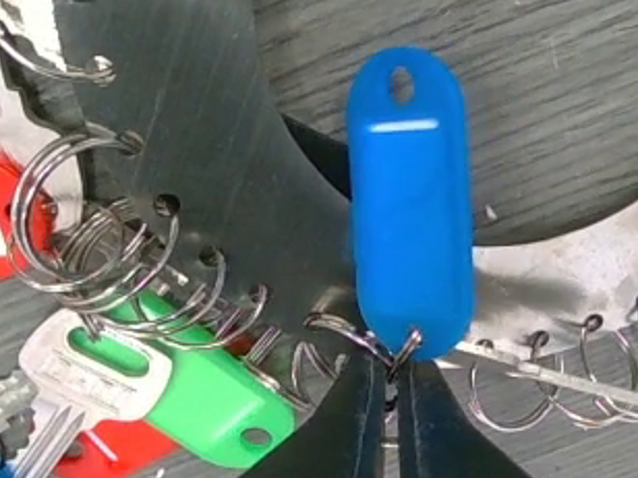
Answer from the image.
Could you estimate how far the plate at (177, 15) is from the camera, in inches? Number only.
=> 4.6
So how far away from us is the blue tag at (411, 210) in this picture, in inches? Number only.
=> 4.9
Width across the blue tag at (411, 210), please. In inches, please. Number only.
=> 0.7
